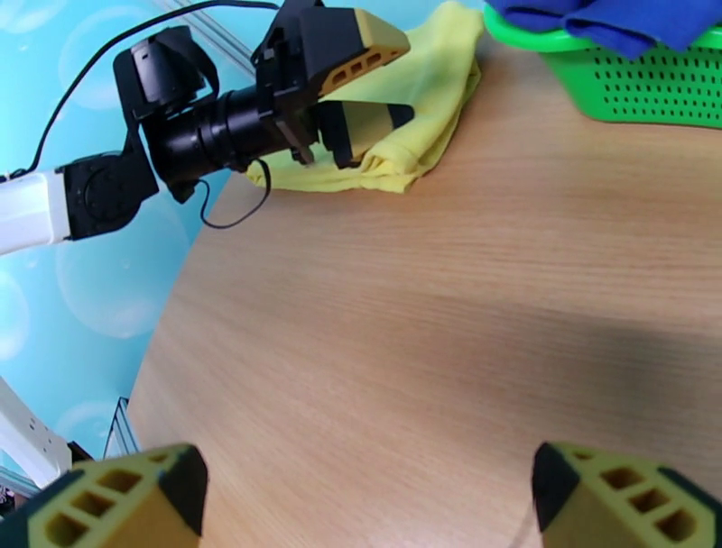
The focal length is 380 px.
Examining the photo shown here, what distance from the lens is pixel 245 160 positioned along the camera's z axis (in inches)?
9.68

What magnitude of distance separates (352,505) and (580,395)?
152mm

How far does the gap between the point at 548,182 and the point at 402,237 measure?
0.385 ft

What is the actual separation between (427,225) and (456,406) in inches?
5.34

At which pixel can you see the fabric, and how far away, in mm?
[424,116], 290 mm

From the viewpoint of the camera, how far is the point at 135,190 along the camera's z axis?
0.704 feet

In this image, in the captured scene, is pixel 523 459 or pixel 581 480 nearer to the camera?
pixel 581 480

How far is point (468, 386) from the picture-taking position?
0.203 m

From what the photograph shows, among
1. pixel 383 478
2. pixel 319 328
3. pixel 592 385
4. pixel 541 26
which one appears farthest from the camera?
pixel 319 328

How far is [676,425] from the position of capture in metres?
0.119

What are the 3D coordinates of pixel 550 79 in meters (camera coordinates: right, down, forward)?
(0.154, -0.174, 0.261)

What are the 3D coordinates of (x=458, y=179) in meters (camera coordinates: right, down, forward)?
(0.067, -0.079, 0.279)

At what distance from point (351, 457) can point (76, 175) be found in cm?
26.6

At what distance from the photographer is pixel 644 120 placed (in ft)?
0.593

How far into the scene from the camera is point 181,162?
23.5cm

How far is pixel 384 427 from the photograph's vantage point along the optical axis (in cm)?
22.3

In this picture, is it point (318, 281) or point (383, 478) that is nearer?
point (383, 478)

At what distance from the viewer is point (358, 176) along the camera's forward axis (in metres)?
0.341
